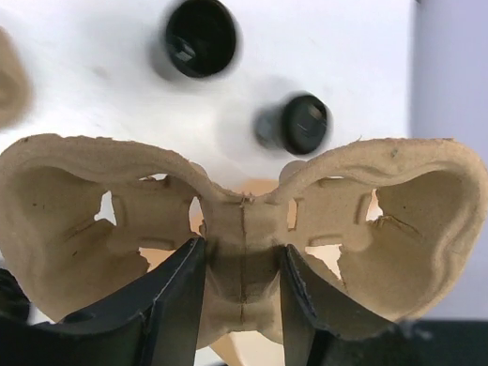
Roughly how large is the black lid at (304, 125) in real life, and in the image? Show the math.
Physical size ≈ 8.1 cm
Edge pixels: (304, 95), (304, 154)
Size in the image = 154 − 95 = 59 px
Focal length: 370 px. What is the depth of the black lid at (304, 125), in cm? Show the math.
Depth = focal length × physical size ÷ size in the image = 370 × 8.1 ÷ 59 = 50.8 cm
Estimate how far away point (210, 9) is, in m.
0.41
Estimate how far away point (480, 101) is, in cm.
72.2
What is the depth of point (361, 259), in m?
0.19
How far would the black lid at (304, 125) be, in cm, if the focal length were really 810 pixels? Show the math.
Depth = focal length × physical size ÷ size in the image = 810 × 8.1 ÷ 59 = 111.2 cm
